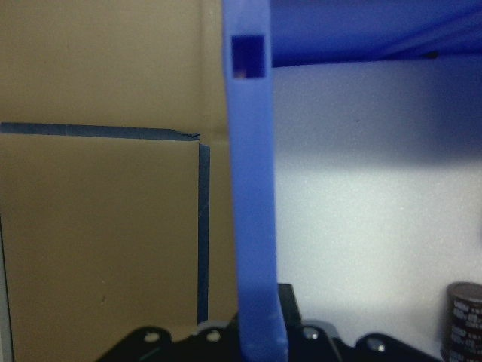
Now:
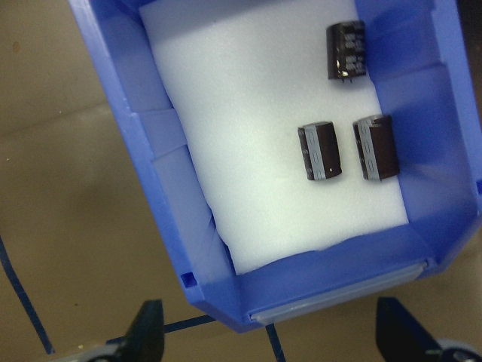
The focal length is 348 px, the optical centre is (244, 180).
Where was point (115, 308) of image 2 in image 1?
[25, 87]
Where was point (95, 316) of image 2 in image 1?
out of view
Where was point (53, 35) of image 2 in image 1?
out of view
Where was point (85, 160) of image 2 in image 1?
out of view
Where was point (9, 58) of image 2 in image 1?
out of view
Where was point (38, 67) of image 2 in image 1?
out of view
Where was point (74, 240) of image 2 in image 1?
out of view
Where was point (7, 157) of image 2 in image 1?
out of view
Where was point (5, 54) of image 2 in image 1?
out of view
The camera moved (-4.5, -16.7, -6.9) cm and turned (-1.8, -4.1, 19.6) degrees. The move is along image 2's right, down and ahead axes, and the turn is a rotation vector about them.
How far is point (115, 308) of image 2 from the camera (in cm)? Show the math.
In image 1: (25, 87)
Lens distortion: small
With the camera's turn undone = (25, 87) rotated by (1.8, 4.1, -19.6) degrees = (38, 152)
Disparity in y = 152 - 308 = -156 px
Pixels from centre = 152 - 180 = -28 px
Depth = (focal length · move down - pixels from centre · move ahead) / disparity = (348 · (-16.7) - (-28) · (-6.9)) / (-156) = (-5811.6 - 193.2) / (-156) = -6004.8 / (-156) = 38.5 cm
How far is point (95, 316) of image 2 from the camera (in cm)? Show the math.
In image 1: out of view, so can't triangulate
Depth by eye ≈ 38.5 cm
